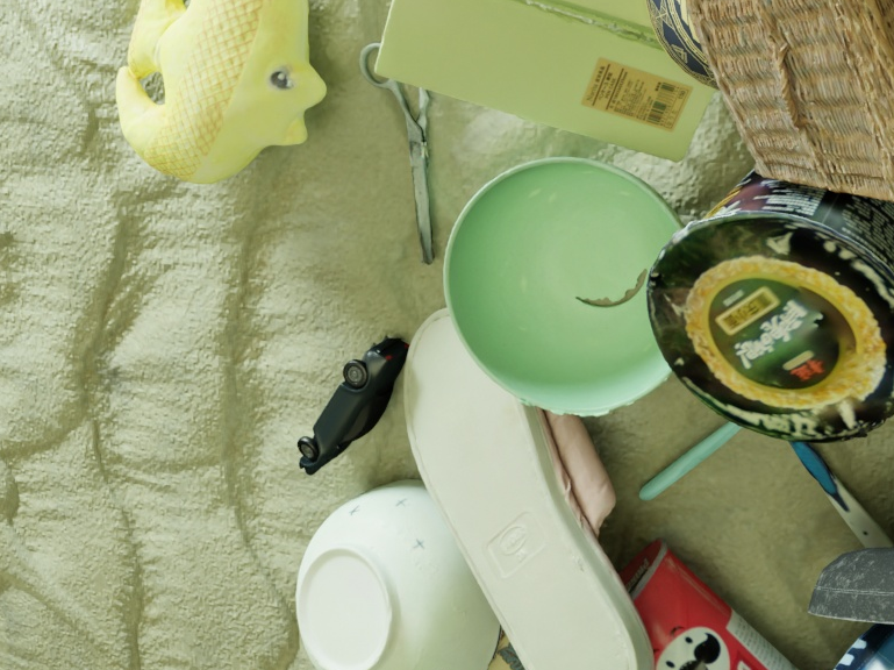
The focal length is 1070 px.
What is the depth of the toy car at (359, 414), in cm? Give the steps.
Edges: (395, 337), (313, 474)
True size ≈ 10.7 cm
Size in the image = √((395 − 313)² + (474 − 337)²) = 160 px
Distance = focal length × true size ÷ size in the image = 1070 × 10.7 ÷ 160 = 71.6 cm
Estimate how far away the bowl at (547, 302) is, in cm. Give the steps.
Edges: (560, 157), (560, 414)
True size ≈ 15.2 cm
Size in the image = 414 − 157 = 257 px
Distance = focal length × true size ÷ size in the image = 1070 × 15.2 ÷ 257 = 63.3 cm
